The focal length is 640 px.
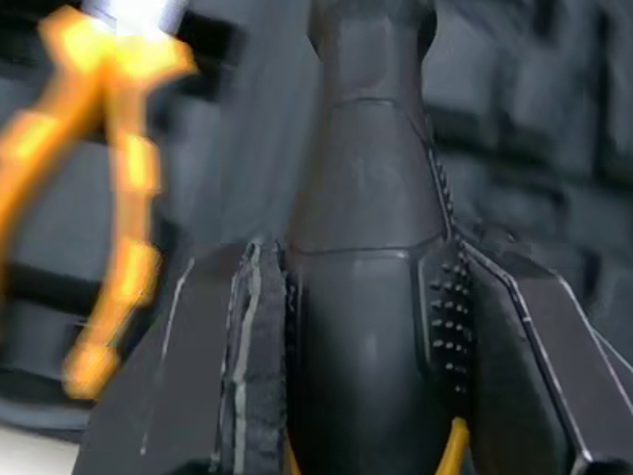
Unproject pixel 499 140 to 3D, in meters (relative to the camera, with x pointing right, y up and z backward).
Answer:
(0.051, 0.027, -0.177)

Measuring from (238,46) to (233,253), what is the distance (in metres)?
0.111

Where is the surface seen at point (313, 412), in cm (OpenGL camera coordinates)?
(0.0, -2.1, -7.6)

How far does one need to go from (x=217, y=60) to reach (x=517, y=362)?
0.138 metres

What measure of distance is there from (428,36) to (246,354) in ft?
0.237

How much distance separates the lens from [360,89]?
0.322ft

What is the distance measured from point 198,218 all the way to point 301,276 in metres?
0.089

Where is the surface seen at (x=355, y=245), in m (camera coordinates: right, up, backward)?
(0.005, -0.001, -0.081)

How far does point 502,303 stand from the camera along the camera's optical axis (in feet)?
0.236

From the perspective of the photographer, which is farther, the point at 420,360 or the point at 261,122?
the point at 261,122

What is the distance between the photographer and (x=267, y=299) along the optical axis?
0.073 meters

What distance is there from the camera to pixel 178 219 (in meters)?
0.165

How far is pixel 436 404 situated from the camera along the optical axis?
74 mm

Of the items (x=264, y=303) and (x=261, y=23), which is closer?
(x=264, y=303)

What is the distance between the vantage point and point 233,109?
6.85 inches

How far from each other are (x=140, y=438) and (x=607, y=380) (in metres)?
0.045

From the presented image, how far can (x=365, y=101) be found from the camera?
9.7cm

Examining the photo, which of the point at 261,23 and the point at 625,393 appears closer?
the point at 625,393

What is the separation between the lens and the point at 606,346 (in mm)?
67

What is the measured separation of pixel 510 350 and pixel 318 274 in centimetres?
2.6

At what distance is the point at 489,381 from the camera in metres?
0.072

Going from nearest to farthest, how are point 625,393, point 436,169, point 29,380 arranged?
point 625,393 < point 436,169 < point 29,380

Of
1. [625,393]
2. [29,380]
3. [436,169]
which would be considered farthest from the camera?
[29,380]
